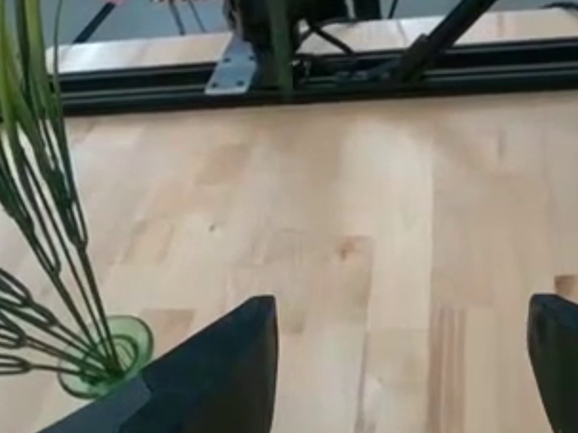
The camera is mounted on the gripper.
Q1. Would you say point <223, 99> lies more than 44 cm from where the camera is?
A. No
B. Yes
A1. B

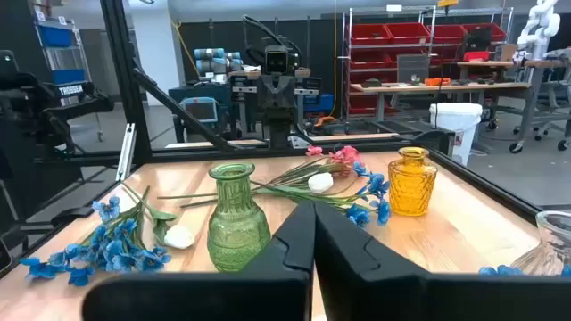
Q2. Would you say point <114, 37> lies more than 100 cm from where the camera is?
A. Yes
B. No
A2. B

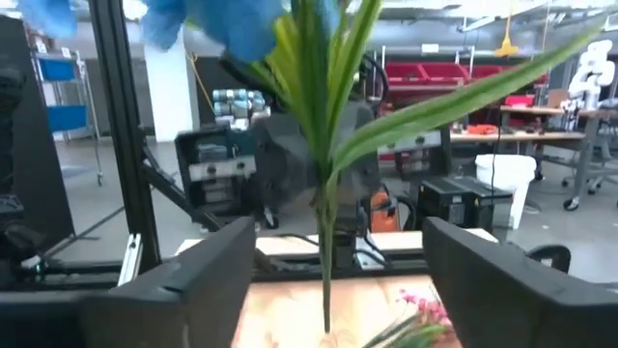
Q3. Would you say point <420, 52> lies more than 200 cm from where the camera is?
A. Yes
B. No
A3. A

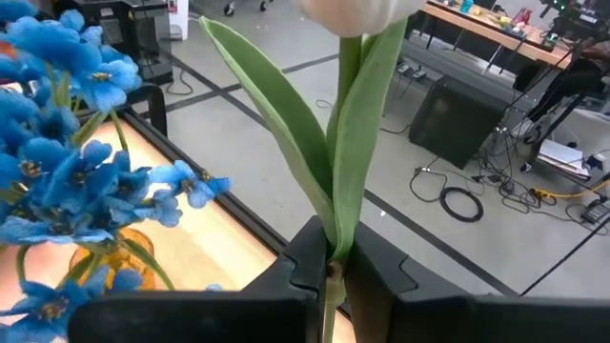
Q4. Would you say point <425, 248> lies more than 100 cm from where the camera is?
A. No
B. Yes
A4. B

